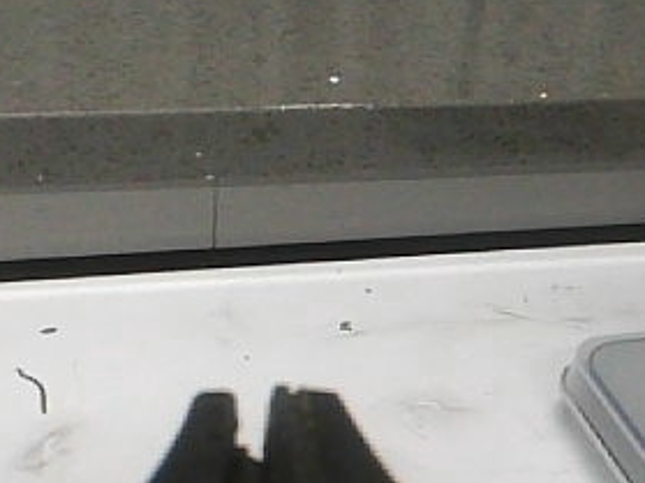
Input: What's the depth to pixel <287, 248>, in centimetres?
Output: 62.0
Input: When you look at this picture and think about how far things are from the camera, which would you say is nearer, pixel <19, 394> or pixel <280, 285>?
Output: pixel <19, 394>
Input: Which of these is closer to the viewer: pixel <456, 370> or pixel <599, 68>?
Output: pixel <456, 370>
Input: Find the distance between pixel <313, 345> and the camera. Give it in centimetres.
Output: 55.2
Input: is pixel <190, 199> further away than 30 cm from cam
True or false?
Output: true
